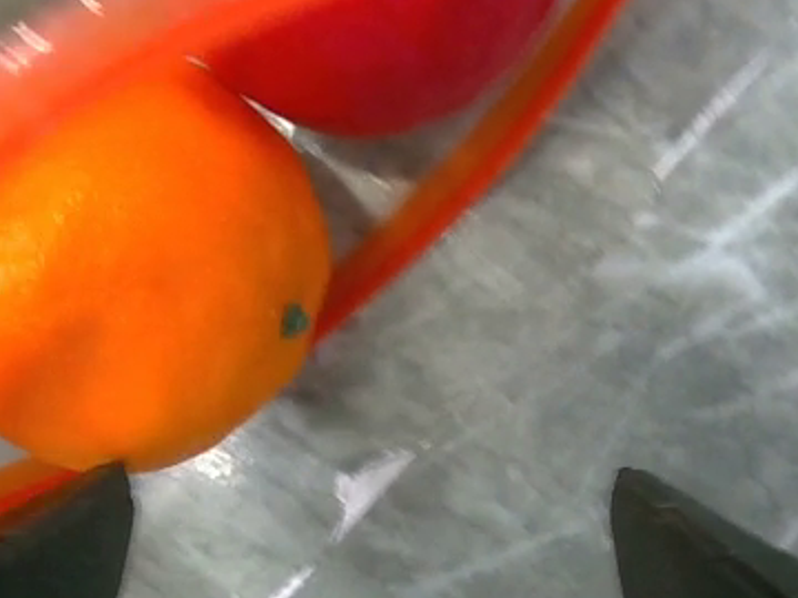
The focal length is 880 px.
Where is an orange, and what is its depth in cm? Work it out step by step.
Pixel: (111, 306)
Edge pixels: (18, 158), (244, 420)
Size in pixels = √((244 - 18)² + (420 - 158)²) = 346 px
Actual size ≈ 5.6 cm
Depth = focal length · actual size / size in pixels = 880 · 5.6 / 346 = 14.2 cm
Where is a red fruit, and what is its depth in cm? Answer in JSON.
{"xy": [397, 52], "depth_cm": 14.2}
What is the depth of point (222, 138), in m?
0.14
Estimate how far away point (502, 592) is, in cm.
20.2
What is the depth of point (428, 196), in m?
0.19
